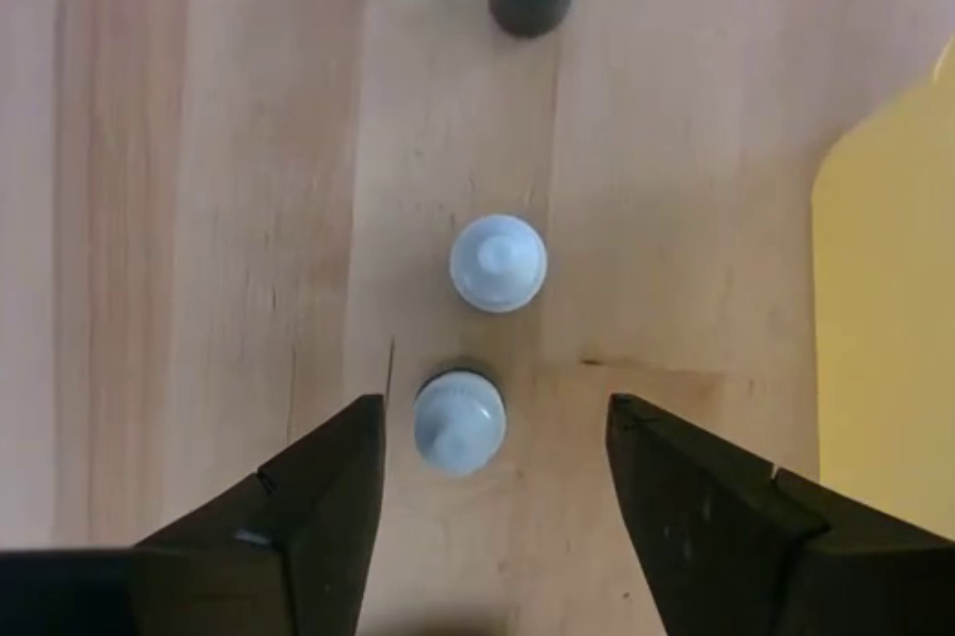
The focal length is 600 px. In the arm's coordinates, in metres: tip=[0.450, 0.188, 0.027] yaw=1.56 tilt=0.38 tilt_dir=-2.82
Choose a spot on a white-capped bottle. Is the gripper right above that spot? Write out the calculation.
White-capped bottle: pixel (459, 421)
Where the gripper would land: (508, 425)
Gap right in the picture ≈ -0.008 m
Gap up in the picture ≈ 0.003 m
Picture right, in the arm's axes = (cos(yaw), sin(yaw)) = (cos(1.56), sin(1.56)) = (0.011, 1.000)
Picture up, in the arm's axes = (-sin(yaw), cos(yaw)) = (-1.000, 0.011)
Move = gap right × picture right + gap up × picture up = -0.008 × (0.011, 1.000) + 0.003 × (-1.000, 0.011) = (-0.003, -0.008) m
Target = tip + move = (0.450, 0.188) + (-0.003, -0.008) = (0.447, 0.180) m
Length of the move = √((-0.003)² + (-0.008)²) = 0.009 m
Lined up (within 0.02 m)? 0.009 < 0.02, so yes
